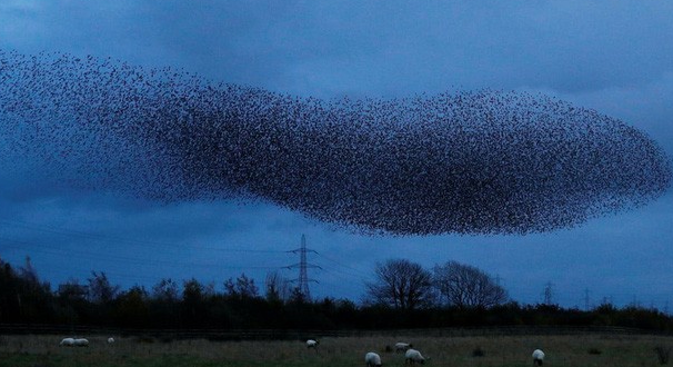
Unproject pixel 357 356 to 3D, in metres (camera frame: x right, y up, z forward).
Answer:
(0.86, -7.27, 37.04)

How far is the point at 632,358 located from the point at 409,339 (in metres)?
20.3

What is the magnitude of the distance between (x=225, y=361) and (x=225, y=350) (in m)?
7.27

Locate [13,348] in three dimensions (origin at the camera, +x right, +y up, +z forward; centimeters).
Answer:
(-1354, -692, 3687)

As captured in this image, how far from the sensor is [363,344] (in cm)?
4808

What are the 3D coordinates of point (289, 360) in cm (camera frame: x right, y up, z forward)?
(-184, -690, 3428)

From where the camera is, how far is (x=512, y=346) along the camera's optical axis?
47241 mm

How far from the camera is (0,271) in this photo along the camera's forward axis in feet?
238

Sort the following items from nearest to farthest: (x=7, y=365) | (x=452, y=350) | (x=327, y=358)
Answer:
(x=7, y=365), (x=327, y=358), (x=452, y=350)

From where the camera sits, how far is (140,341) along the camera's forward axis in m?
50.2

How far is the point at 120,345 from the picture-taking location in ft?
146

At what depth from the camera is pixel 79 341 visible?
141 ft

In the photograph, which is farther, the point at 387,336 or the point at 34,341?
the point at 387,336

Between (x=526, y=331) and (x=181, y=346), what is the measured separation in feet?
121

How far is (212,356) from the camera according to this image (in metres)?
35.7

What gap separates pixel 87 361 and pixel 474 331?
1732 inches

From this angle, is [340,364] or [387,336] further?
[387,336]

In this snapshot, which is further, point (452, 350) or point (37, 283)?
point (37, 283)

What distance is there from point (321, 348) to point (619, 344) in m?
18.1

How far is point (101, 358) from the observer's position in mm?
33085

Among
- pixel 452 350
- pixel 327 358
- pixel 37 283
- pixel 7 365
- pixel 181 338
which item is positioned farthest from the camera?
pixel 37 283

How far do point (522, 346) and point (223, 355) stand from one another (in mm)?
18280

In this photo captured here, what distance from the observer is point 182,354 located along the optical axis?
119 feet
